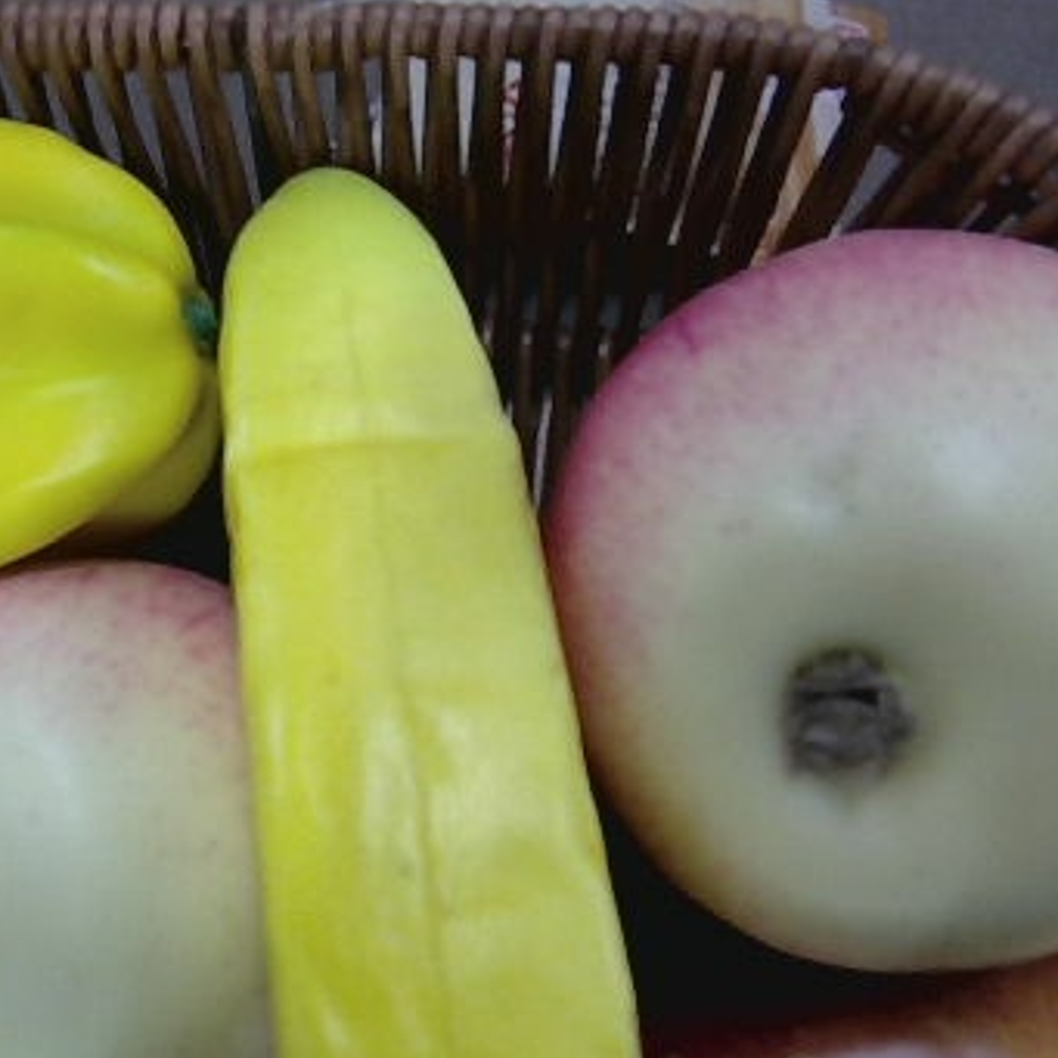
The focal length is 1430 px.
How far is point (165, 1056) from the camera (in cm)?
14.9
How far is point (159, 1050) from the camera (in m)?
0.149
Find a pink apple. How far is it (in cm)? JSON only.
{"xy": [919, 541], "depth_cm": 13.5}
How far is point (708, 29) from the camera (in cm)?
17.7
